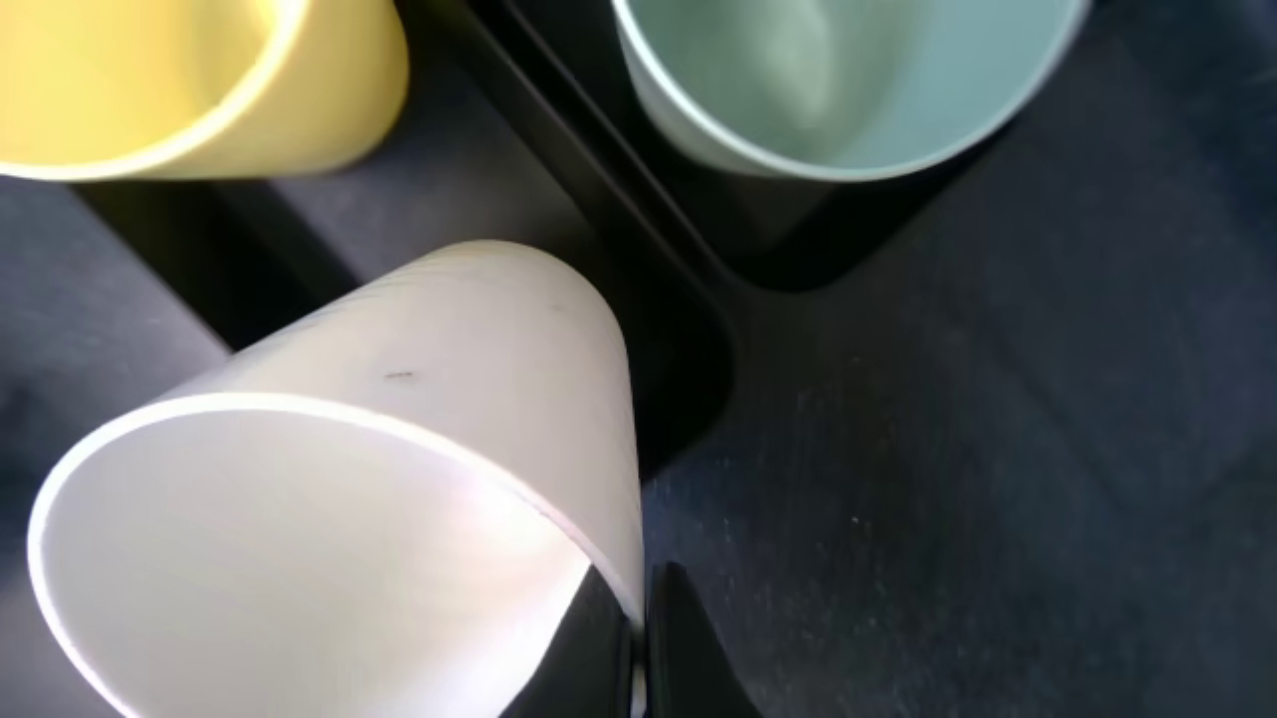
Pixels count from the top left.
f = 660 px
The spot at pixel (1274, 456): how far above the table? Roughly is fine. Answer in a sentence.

Relative to the table, the height of the spot at pixel (1274, 456) is 0.00 meters.

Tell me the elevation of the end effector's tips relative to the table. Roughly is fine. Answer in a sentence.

To bring its tips level with the table, the hand must descend 0.09 meters.

